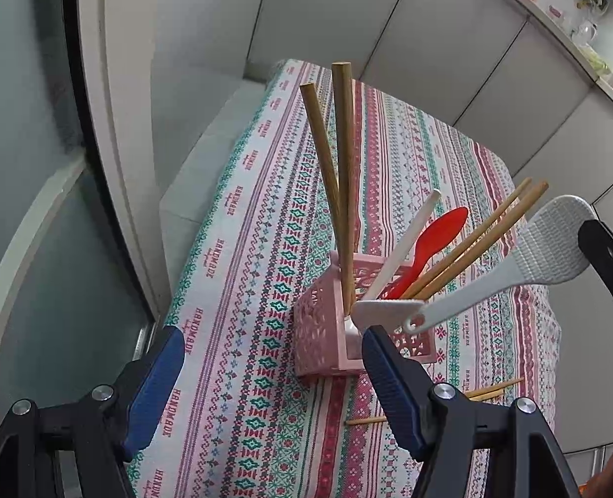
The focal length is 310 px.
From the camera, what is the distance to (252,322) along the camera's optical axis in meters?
0.262

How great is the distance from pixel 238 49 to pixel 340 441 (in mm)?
1003

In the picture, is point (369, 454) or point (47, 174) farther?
point (369, 454)

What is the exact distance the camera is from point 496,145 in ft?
3.407

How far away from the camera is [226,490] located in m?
0.181

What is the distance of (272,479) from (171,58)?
2.008 ft

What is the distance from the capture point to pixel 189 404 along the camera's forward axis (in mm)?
206

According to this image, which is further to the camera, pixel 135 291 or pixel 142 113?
pixel 135 291

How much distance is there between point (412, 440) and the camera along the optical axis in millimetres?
64

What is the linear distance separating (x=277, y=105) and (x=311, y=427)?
0.435m

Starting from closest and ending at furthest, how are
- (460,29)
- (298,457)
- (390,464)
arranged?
(298,457)
(390,464)
(460,29)

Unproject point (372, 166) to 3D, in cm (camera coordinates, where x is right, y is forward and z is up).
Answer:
(10.1, 44.0, 12.3)

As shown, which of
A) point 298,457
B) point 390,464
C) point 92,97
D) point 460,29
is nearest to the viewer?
point 92,97

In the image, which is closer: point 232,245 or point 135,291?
point 232,245

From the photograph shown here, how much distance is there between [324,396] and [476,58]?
1096 mm

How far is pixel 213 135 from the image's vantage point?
32.22 inches

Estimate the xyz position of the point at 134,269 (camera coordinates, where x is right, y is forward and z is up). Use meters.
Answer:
(-0.179, 0.284, -0.021)

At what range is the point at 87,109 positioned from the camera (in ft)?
0.405

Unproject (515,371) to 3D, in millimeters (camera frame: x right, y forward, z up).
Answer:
(312, 344, -175)

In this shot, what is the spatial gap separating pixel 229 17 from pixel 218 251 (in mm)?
663

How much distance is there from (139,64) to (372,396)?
0.337 metres

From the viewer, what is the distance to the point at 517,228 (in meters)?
0.522

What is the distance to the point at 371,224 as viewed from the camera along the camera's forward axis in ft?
1.204
